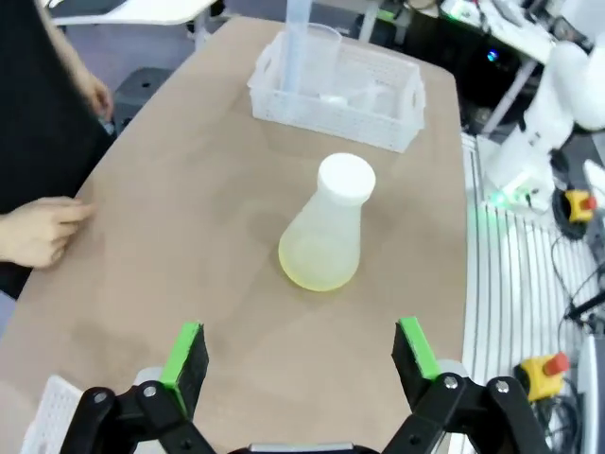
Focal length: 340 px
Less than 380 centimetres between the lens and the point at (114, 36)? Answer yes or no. yes
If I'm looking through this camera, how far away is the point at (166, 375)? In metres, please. It's 0.10 metres away.
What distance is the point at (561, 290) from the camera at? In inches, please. 24 inches from the camera.
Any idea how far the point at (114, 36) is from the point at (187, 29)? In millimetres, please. Straight line: 705 millimetres.
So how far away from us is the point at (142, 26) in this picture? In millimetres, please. I'd estimate 2241 millimetres.
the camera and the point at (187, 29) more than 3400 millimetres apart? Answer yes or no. no
